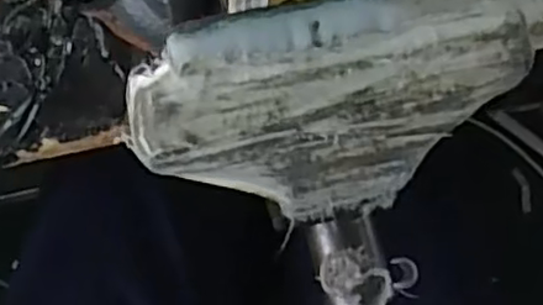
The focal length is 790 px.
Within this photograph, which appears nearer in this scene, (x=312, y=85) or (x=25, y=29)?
(x=312, y=85)

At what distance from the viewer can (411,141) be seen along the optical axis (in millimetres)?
212

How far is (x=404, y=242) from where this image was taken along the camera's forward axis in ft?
4.225

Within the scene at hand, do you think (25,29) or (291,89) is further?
(25,29)

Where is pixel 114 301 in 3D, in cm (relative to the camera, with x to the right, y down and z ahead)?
(-8.6, 8.1, 43.4)

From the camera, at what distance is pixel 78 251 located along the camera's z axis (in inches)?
17.31

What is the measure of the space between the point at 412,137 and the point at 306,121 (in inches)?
1.18

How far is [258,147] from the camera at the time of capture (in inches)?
8.02

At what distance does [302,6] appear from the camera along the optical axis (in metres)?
0.203

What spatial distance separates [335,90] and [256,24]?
27 millimetres

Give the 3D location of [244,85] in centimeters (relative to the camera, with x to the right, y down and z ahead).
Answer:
(-0.7, -1.7, 20.0)

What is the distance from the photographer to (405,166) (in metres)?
0.219

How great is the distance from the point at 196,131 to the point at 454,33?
0.072 meters

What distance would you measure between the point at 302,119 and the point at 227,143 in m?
0.020

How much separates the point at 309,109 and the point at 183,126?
33mm

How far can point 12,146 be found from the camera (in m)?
0.320

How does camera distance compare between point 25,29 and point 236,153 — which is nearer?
point 236,153

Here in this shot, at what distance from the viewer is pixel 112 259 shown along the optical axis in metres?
0.436

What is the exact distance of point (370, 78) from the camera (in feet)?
0.671

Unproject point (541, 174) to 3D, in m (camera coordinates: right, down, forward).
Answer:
(0.405, 0.032, 1.224)

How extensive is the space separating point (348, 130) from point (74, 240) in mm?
275
